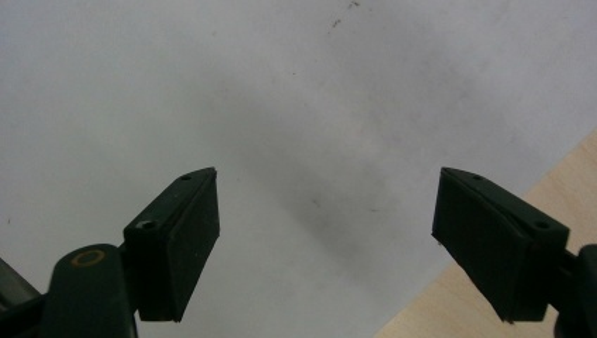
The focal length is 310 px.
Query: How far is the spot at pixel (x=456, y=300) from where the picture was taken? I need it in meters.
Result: 0.164
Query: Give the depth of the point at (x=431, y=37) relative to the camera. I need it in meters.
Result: 0.136
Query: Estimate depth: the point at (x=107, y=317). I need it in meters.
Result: 0.049
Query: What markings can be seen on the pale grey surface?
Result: The pale grey surface bears small dark specks and faint smudges.
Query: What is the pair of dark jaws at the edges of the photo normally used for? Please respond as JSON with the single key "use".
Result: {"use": "gripping and holding objects"}
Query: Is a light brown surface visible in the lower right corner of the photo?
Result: Yes, it is visible.
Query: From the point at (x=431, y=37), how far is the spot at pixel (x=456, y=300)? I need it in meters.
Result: 0.136
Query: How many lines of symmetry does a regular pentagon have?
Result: A regular pentagon has five lines of symmetry.
